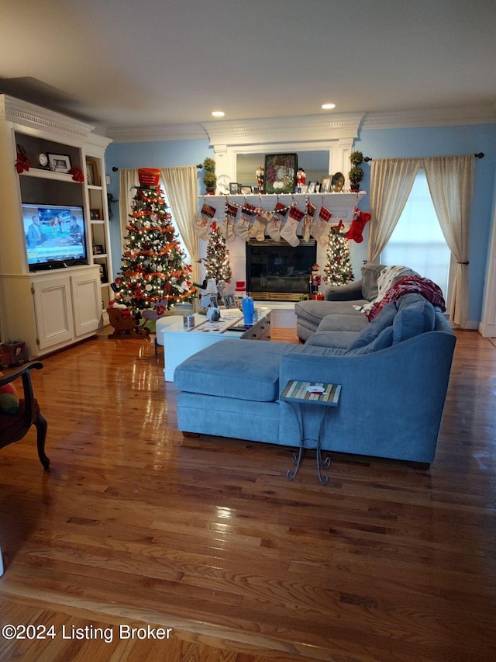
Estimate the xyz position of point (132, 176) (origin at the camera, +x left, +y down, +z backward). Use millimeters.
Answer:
(1722, -2307, -6812)

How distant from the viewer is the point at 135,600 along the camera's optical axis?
175cm

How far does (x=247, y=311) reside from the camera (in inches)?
168

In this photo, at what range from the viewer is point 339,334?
156 inches

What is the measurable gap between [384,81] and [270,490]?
410cm

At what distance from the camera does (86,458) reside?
2.86m

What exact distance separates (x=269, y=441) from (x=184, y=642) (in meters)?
1.43

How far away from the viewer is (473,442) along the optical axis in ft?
9.93

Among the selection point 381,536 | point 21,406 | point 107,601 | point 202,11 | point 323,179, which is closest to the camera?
point 107,601

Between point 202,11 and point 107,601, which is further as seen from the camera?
point 202,11

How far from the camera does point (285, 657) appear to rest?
152cm

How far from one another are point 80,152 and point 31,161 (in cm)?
59

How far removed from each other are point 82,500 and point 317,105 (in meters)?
5.01

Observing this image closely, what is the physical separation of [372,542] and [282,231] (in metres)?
4.92

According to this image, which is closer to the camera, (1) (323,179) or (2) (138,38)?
(2) (138,38)

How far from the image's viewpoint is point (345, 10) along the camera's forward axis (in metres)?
3.01

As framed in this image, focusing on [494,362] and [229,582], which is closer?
[229,582]

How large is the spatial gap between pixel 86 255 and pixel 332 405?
14.5 ft

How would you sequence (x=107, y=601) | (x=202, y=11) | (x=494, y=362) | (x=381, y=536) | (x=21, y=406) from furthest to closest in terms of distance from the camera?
1. (x=494, y=362)
2. (x=202, y=11)
3. (x=21, y=406)
4. (x=381, y=536)
5. (x=107, y=601)

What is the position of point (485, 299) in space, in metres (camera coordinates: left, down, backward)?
(-3.06, -0.41, -5.88)

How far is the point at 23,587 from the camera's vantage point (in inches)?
71.6

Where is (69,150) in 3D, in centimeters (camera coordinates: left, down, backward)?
(220, -223, -561)

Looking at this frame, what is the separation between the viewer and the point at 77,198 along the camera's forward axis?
228 inches
